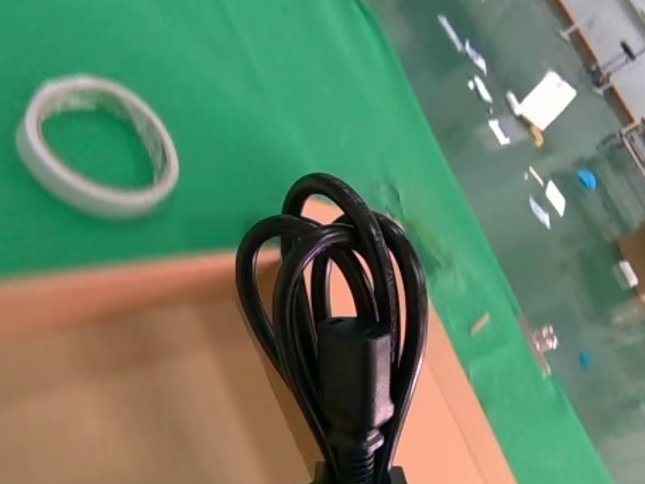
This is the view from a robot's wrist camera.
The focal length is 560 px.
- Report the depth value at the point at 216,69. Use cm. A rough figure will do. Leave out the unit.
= 47
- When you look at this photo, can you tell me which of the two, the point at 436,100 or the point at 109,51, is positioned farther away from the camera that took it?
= point at 436,100
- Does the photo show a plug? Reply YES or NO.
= YES
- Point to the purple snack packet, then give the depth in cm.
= not visible
